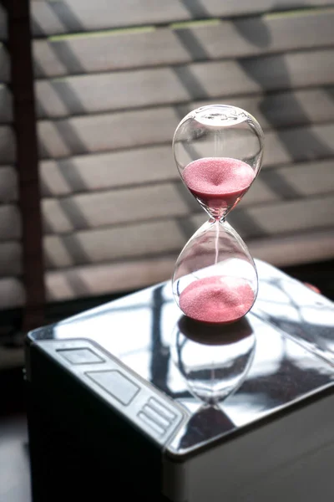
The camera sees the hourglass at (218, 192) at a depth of 79.1 cm.
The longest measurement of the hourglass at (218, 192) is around 14.1 cm.
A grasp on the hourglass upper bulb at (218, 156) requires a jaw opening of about 5.6 cm.
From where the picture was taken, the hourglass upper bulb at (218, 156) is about 79.3 cm away.
